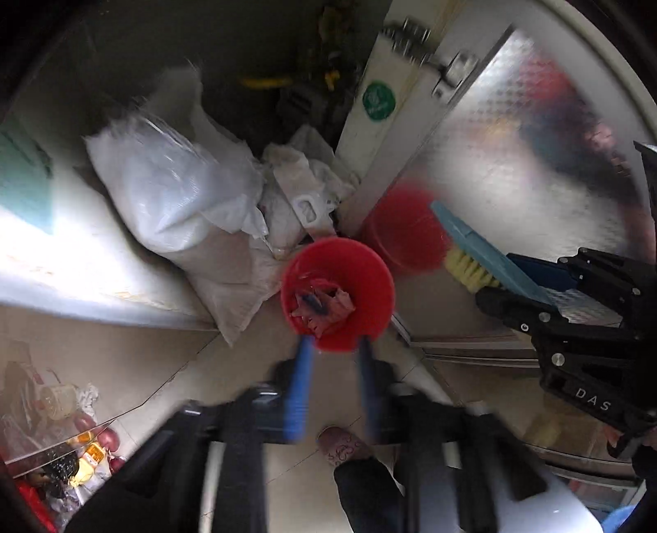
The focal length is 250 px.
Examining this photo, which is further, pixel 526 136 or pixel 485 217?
pixel 485 217

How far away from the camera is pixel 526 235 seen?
20.9 cm

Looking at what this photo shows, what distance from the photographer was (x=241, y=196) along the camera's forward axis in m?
0.280

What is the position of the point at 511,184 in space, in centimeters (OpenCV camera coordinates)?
(17.8, -8.9, 18.9)

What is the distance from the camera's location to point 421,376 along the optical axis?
68.7 cm

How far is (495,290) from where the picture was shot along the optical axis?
11.5cm

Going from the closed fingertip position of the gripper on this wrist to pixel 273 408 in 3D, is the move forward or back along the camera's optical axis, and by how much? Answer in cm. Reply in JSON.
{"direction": "back", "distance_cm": 5.2}

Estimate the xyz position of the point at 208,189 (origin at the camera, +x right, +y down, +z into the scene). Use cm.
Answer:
(-13.2, -9.2, 23.6)

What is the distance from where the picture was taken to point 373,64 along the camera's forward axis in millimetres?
211

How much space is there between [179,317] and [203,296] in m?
0.191

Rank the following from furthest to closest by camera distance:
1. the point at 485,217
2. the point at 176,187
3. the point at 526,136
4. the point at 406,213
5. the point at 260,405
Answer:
the point at 406,213 → the point at 485,217 → the point at 176,187 → the point at 526,136 → the point at 260,405

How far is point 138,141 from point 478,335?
0.564 meters

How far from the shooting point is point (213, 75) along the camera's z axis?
9.53 inches

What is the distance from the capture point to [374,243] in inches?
19.42

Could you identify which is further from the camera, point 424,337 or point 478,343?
point 424,337

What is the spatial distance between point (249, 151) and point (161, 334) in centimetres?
54.7

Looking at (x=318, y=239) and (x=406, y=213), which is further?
(x=318, y=239)

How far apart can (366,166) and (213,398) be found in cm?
64.3

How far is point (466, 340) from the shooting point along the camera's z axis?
0.429 m

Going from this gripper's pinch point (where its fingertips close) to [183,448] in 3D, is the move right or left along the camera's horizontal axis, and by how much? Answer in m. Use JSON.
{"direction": "left", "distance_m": 0.044}

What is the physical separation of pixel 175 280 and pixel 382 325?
0.400 m

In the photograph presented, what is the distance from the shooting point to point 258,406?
0.078 metres

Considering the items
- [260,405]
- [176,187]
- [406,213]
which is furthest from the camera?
[406,213]

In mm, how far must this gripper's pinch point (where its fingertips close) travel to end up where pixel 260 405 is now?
59

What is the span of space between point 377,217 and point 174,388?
654mm

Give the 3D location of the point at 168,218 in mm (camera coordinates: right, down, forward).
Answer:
(-169, -59, 215)

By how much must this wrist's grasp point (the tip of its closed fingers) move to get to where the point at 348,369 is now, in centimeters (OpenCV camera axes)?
(4.6, 22.9, 53.6)
